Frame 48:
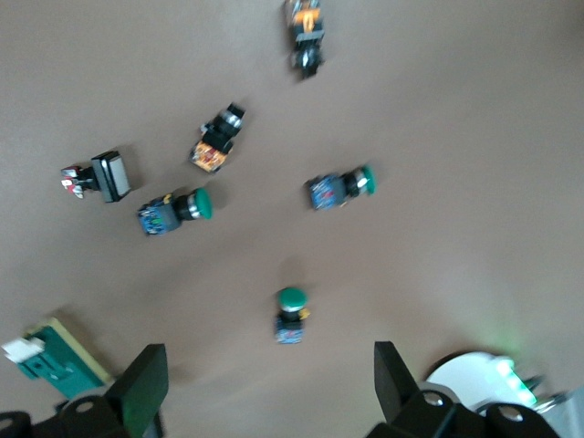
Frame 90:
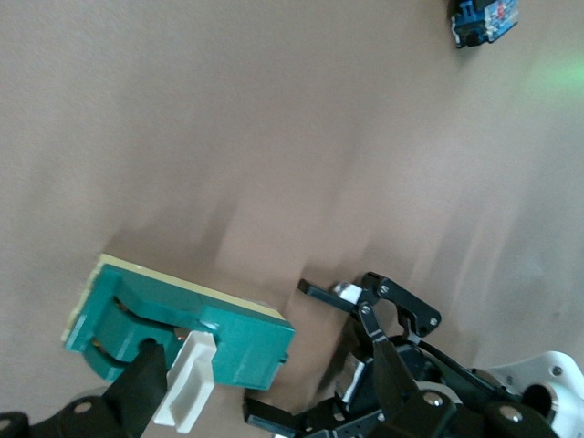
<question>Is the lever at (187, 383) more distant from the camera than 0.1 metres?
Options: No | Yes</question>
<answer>Yes</answer>
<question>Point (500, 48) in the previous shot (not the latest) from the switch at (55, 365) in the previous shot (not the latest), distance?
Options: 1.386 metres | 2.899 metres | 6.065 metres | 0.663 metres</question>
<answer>0.663 metres</answer>
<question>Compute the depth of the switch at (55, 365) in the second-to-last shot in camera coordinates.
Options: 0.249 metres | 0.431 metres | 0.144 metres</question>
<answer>0.431 metres</answer>
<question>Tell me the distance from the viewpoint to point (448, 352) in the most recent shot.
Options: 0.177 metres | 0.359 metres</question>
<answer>0.359 metres</answer>
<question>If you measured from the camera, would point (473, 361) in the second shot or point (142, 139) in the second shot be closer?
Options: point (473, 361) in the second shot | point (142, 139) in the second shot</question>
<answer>point (142, 139) in the second shot</answer>
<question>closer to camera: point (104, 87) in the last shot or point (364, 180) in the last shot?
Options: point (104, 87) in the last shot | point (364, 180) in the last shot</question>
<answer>point (104, 87) in the last shot</answer>
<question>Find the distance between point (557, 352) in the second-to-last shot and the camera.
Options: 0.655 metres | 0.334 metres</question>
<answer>0.655 metres</answer>
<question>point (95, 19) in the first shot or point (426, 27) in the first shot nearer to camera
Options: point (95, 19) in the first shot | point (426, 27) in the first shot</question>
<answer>point (95, 19) in the first shot</answer>
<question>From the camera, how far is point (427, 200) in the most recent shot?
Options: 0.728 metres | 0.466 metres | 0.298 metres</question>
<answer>0.298 metres</answer>
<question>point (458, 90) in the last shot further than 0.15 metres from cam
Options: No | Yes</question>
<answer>Yes</answer>
